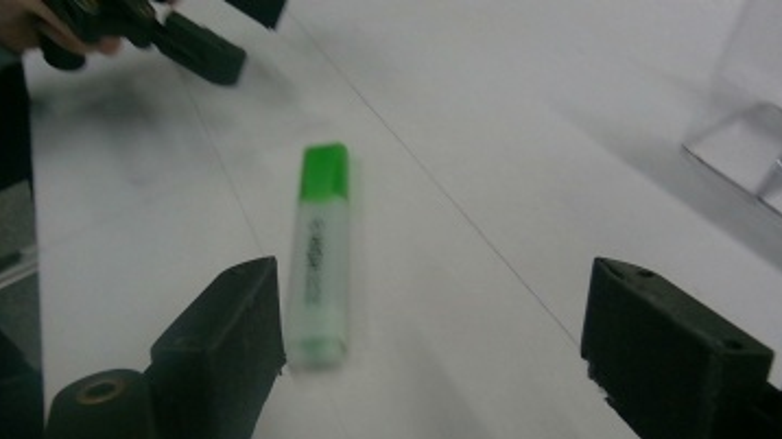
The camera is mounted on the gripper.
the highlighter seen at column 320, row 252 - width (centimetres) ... 3
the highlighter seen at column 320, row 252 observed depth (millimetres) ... 206
